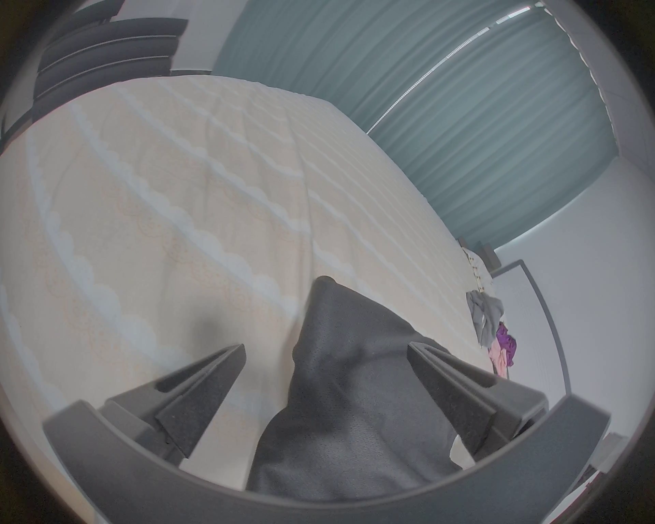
Which sits in front relative to the camera, the spot at pixel (473, 230) or the spot at pixel (397, 185)? Answer in JSON.

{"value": "spot at pixel (397, 185)"}

How far is the spot at pixel (224, 315) from where the picture was taken in centimetres? Answer in JSON.

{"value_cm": 10.2}

Find the distance between the spot at pixel (192, 343) and the camera. Answer in centimetres. Answer in JSON.

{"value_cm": 8.3}

